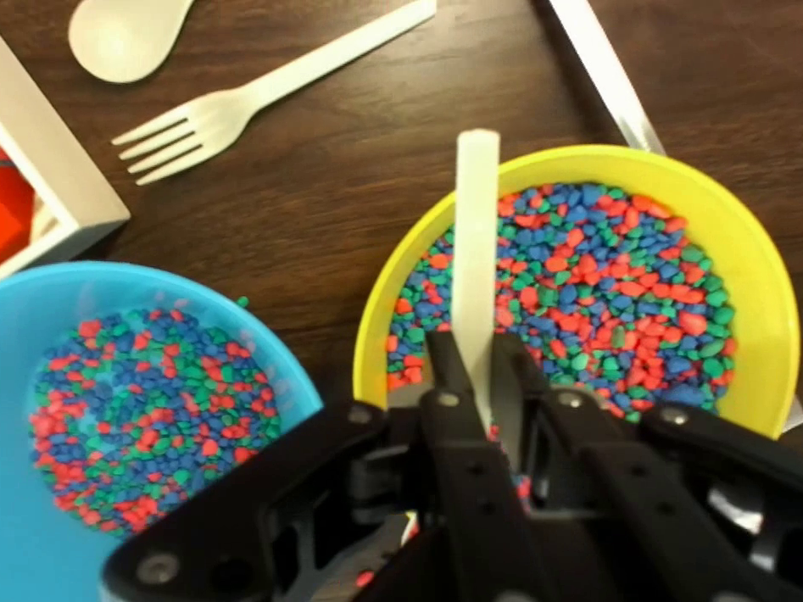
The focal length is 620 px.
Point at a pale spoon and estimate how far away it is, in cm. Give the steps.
Pixel: (476, 221)
Edges: (452, 276), (495, 278)
Apparent span = √((495 − 452)² + (278 − 276)²) = 43 px
Real span ≈ 1.1 cm
Distance = focal length × real span ÷ apparent span = 620 × 1.1 ÷ 43 = 15.9 cm
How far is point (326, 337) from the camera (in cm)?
30.1
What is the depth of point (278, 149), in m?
0.282
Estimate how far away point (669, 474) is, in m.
0.097
